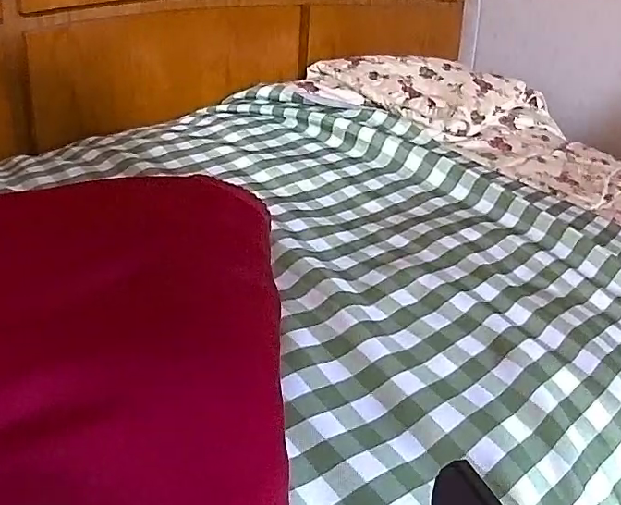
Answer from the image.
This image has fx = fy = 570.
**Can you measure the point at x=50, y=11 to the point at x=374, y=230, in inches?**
Roughly 15.7 in

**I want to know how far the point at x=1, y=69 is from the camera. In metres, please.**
Roughly 0.501 m

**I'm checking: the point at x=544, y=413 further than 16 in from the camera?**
No

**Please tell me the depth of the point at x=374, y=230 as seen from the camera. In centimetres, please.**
Roughly 42.0 cm

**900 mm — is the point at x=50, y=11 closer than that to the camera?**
Yes

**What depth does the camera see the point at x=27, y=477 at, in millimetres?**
Roughly 133 mm

